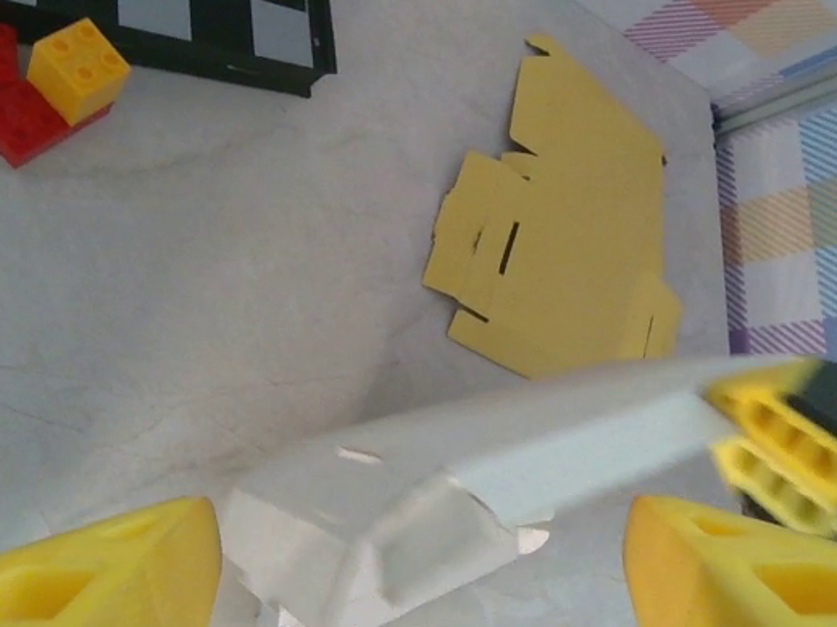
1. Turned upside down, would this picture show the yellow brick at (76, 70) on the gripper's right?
Yes
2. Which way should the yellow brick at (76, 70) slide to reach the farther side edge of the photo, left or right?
Right
